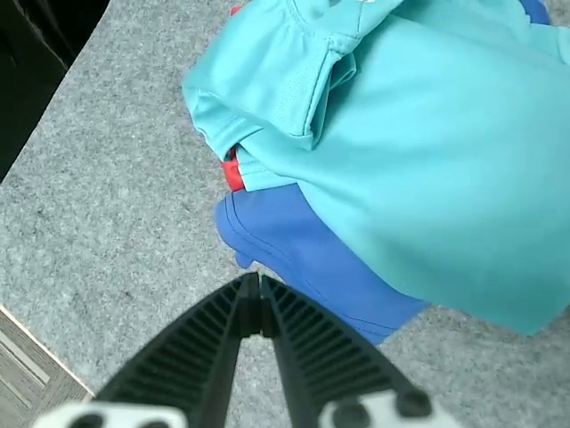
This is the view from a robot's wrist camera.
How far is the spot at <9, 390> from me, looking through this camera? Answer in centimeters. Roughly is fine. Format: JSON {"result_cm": 113}
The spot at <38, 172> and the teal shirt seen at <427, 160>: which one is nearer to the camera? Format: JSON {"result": "teal shirt seen at <427, 160>"}
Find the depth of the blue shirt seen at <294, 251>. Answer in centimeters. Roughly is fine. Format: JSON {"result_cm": 23}
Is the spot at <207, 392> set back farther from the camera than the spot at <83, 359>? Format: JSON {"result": false}
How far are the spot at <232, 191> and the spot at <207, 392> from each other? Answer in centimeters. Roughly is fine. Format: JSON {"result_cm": 23}
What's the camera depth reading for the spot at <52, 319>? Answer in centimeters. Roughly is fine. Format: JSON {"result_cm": 33}
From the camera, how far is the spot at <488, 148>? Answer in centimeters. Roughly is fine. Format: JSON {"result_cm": 17}
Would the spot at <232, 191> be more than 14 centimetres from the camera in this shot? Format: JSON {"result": true}
